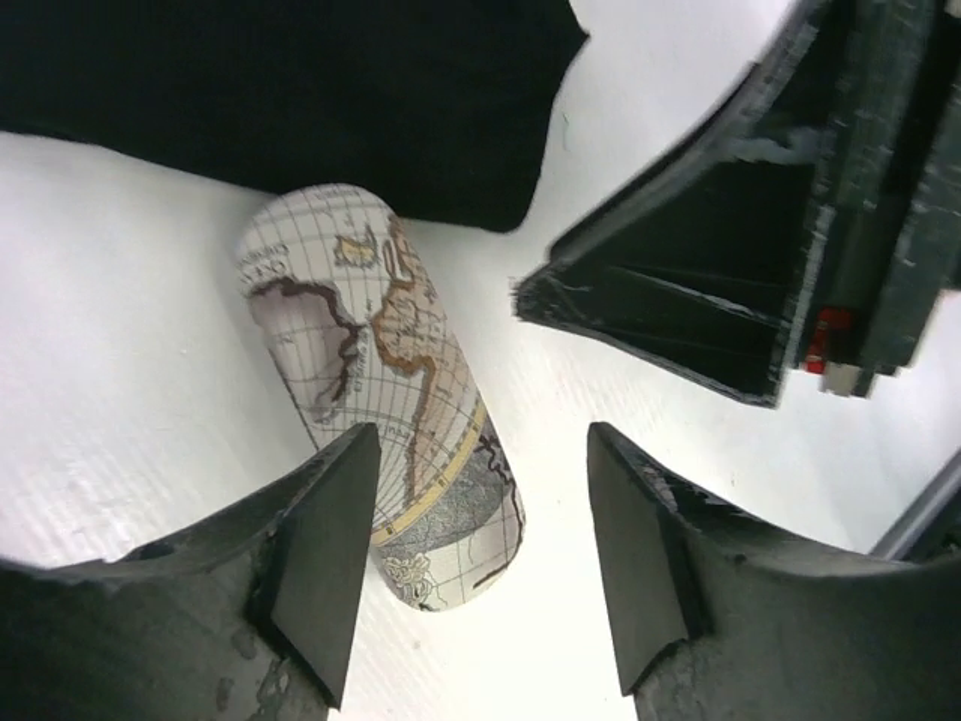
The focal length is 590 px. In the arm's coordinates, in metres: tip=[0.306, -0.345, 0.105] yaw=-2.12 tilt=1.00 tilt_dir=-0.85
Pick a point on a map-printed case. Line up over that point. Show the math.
Map-printed case: at (383, 392)
Spot straight below the gripper: (419, 424)
Error right in the picture ≈ -0.012 m
Error up in the picture ≈ 0.010 m
Picture right, in the arm's axes = (cos(yaw), sin(yaw)) = (cos(-2.12), sin(-2.12)) = (-0.522, -0.853)
Picture up, in the arm's axes = (-sin(yaw), cos(yaw)) = (0.853, -0.522)
Move = error right × picture right + error up × picture up = -0.012 × (-0.522, -0.853) + 0.010 × (0.853, -0.522) = (0.015, 0.005) m
New position = tip + move = (0.306, -0.345) + (0.015, 0.005) = (0.321, -0.340) m
Length of the move = √(0.015² + 0.005²) = 0.016 m
Lined up before the move (within 0.02 m)? 0.016 < 0.02, so yes
